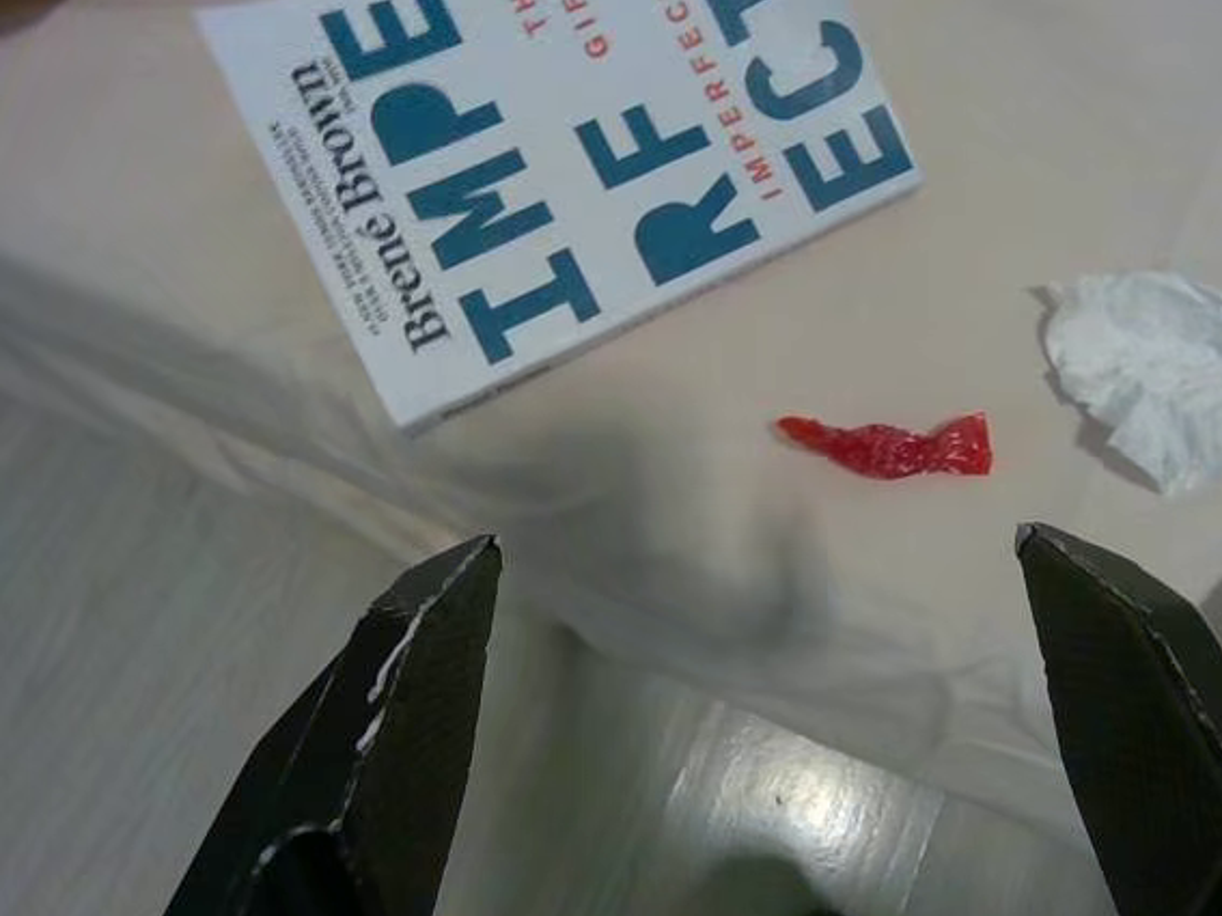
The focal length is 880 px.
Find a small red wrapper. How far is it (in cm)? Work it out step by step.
Location: (889, 445)
Edge pixels: (805, 449), (992, 444)
Size in the image = √((992 − 805)² + (449 − 444)²) = 187 px
Physical size ≈ 5.6 cm
Distance = focal length × physical size ÷ size in the image = 880 × 5.6 ÷ 187 = 26.4 cm
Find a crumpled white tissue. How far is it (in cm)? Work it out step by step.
Location: (1201, 373)
Edge pixels: (1185, 279), (1206, 483)
Size in the image = √((1206 − 1185)² + (483 − 279)²) = 205 px
Physical size ≈ 6.5 cm
Distance = focal length × physical size ÷ size in the image = 880 × 6.5 ÷ 205 = 27.9 cm
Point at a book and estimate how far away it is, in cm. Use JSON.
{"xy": [565, 143], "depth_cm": 28.1}
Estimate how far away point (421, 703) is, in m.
0.084
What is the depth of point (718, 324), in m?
0.282
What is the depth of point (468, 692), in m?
0.099
